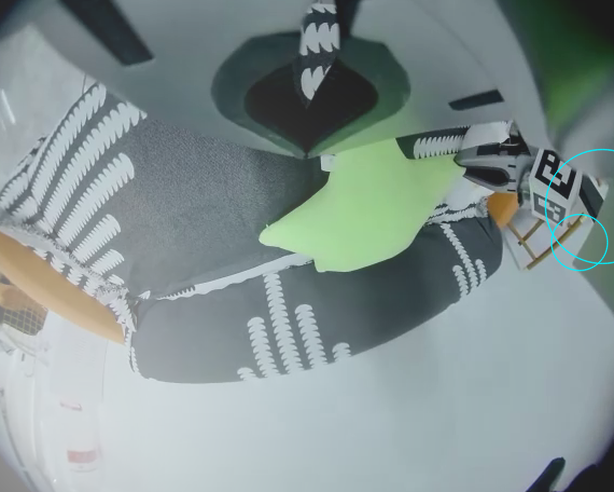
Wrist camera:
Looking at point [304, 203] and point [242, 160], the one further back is point [304, 203].
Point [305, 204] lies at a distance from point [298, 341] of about 34 cm.
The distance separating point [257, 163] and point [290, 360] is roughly 45 cm.
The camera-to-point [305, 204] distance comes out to 27 cm.
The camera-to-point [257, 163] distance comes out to 23 cm.
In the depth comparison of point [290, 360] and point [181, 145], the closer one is point [181, 145].
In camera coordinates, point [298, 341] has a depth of 39 cm.
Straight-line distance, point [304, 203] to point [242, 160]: 12 cm.
